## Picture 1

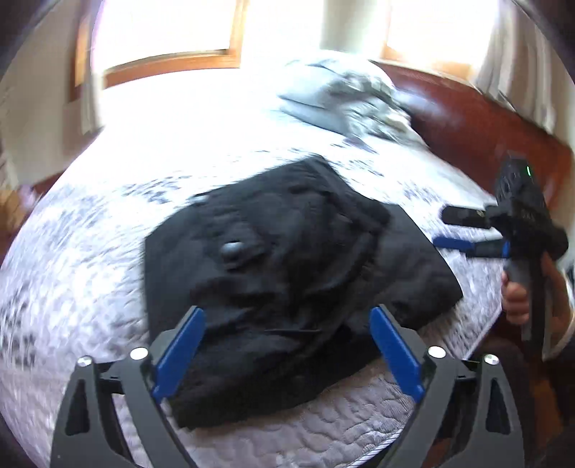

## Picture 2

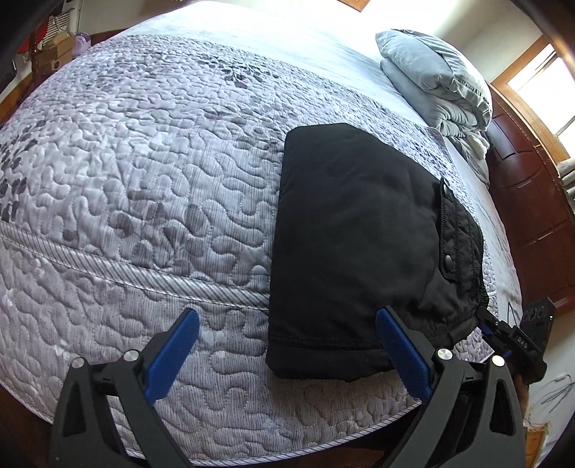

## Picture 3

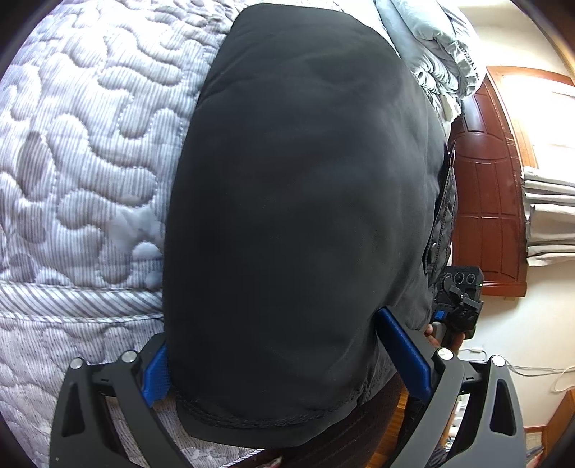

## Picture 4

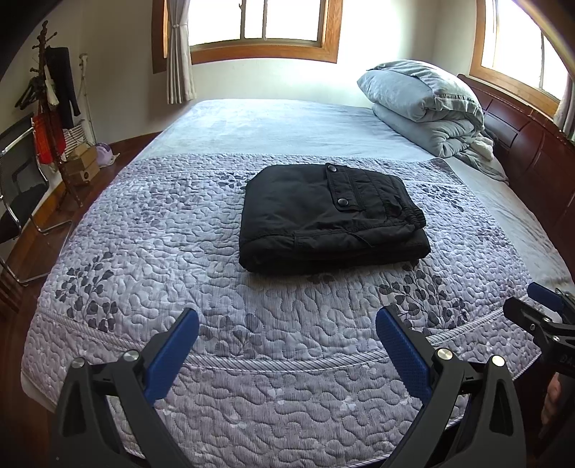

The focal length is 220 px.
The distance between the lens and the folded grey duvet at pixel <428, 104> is 74 cm.
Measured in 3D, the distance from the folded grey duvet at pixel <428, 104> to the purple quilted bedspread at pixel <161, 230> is 118 cm.
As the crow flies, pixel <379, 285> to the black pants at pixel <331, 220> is 14 cm.
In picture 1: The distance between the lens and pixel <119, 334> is 17 cm.
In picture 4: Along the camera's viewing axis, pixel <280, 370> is 25 cm out.
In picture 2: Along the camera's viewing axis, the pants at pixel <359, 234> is 16 cm out.
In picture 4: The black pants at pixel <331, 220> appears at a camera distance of 34 cm.
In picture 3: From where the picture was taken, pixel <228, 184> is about 6 cm away.
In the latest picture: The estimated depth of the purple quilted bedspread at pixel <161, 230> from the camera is 40 cm.
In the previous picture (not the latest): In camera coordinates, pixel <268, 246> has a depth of 6 cm.
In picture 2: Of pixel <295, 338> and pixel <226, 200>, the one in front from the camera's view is pixel <295, 338>.
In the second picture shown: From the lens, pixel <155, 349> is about 7 cm away.
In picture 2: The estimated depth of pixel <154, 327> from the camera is 14 cm.
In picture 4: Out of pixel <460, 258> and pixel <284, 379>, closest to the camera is pixel <284, 379>.
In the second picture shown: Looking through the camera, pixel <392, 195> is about 18 cm away.
